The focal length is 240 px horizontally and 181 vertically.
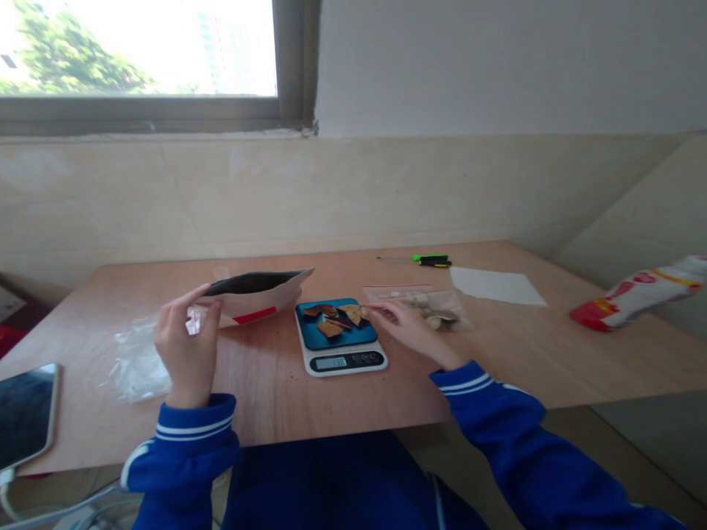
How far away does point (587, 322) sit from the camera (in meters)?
0.540

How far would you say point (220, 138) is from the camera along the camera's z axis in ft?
1.380

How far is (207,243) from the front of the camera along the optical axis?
0.569 m

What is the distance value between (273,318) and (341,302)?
0.474 feet

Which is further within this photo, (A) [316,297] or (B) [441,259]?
(B) [441,259]

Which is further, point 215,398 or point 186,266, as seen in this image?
point 186,266

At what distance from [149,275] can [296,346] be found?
0.476 meters

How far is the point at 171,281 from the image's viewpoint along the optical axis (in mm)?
508

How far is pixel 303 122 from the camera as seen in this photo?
0.450 m

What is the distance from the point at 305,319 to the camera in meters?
0.435

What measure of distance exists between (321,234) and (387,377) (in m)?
0.456

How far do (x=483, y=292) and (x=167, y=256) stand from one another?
81.2 centimetres

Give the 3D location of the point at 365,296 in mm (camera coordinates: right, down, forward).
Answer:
(22, 94, 534)

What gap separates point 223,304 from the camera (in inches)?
10.62

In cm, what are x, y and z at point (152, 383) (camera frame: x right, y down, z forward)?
(-28.8, 23.1, 28.3)

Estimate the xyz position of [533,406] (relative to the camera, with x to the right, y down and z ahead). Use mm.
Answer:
(184, 200, 295)

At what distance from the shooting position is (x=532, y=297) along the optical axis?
62.4cm

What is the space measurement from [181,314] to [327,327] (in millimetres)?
249

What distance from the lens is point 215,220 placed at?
20.82 inches

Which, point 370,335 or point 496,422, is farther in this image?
point 370,335

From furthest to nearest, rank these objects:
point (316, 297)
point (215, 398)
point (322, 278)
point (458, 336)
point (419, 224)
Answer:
point (419, 224) > point (322, 278) > point (316, 297) > point (458, 336) > point (215, 398)

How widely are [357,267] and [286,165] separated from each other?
364 millimetres

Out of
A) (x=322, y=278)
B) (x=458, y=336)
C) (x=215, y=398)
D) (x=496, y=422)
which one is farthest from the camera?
(x=322, y=278)
